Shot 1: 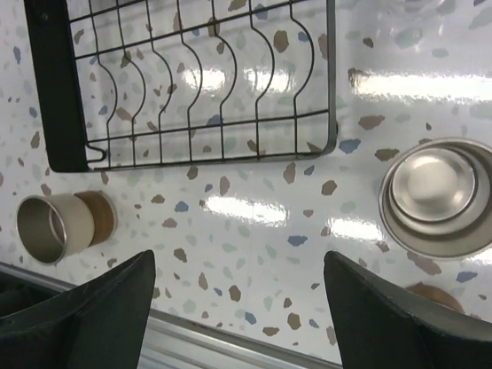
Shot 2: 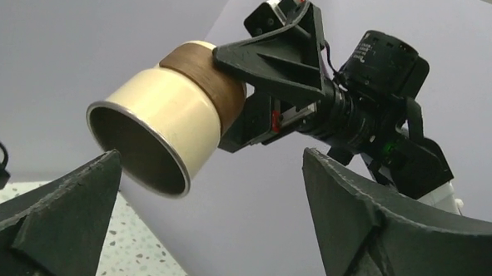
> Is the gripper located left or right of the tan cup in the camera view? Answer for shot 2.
right
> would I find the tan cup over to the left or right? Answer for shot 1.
left
